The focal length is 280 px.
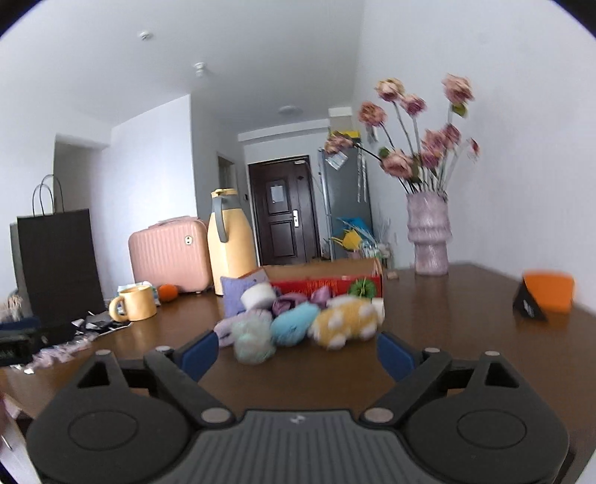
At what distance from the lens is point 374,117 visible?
618mm

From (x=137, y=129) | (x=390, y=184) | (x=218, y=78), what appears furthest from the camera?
(x=137, y=129)

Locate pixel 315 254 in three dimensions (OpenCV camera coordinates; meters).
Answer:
(0.307, -0.242, 5.208)

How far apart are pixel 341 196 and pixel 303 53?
5.799 ft

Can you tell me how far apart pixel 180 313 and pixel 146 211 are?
9.796ft

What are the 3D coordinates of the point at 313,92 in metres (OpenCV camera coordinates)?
(0.198, -2.384, 3.248)

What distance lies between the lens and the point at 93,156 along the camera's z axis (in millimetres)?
3008

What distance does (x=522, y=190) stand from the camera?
0.491m

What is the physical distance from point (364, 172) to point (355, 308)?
3118 millimetres

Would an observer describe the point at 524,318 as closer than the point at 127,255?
Yes

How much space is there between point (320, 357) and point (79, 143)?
3.976 metres

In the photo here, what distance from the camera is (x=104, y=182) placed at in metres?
3.047

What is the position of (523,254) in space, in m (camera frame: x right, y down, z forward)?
(0.566, -0.033, 0.530)

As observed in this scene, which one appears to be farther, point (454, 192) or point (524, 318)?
point (454, 192)

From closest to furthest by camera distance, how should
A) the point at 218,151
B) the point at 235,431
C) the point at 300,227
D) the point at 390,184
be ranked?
the point at 235,431, the point at 390,184, the point at 218,151, the point at 300,227

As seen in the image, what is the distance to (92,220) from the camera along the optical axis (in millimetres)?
3161

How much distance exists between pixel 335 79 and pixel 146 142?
251.7 centimetres

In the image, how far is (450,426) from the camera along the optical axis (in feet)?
0.167

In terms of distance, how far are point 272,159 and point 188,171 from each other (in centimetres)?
234.3

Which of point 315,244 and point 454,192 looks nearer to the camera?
point 454,192

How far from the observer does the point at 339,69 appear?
2589mm

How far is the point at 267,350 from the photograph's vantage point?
377mm

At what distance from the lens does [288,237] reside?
204.63 inches
